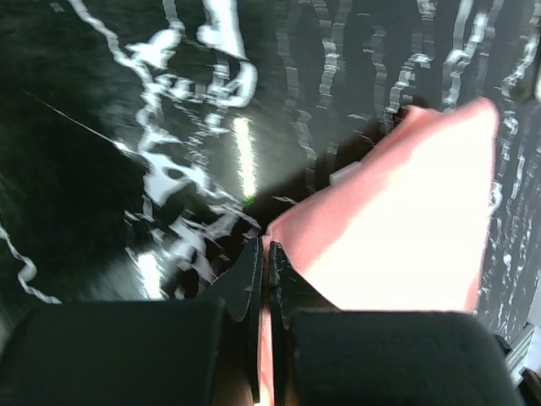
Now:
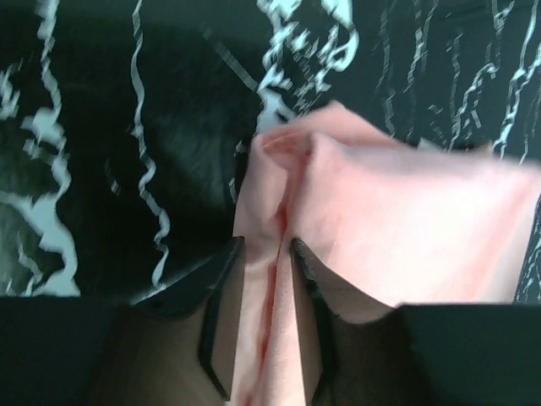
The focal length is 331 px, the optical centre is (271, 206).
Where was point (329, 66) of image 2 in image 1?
[223, 104]
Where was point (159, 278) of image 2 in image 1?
hidden
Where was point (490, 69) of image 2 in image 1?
[419, 59]
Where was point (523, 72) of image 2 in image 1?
[459, 51]
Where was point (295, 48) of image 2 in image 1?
[176, 96]
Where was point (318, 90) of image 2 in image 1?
[214, 132]
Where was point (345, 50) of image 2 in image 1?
[239, 82]
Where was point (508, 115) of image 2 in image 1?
[444, 99]
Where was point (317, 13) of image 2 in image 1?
[196, 51]
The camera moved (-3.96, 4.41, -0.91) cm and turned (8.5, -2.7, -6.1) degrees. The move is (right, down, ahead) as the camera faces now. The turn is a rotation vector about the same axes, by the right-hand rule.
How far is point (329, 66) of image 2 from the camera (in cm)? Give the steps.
In image 1: (223, 104)
Lens distortion: small
Corrected for the turn = (223, 104) rotated by (-8.5, 2.7, 6.1) degrees = (248, 153)
Parallax in y = 153 − 66 = 87 px
Pixels from centre = 153 − 206 = -53 px
Depth = (focal length × move down − pixels from centre × move ahead) / parallax = (331 × 4.41 − (-53) × (-0.91)) / 87 = (1459.71 − 48.23) / 87 = 1411.48 / 87 = 16.2 cm
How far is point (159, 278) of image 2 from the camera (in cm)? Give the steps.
In image 1: hidden, so can't triangulate
Depth ≈ 14.0 cm
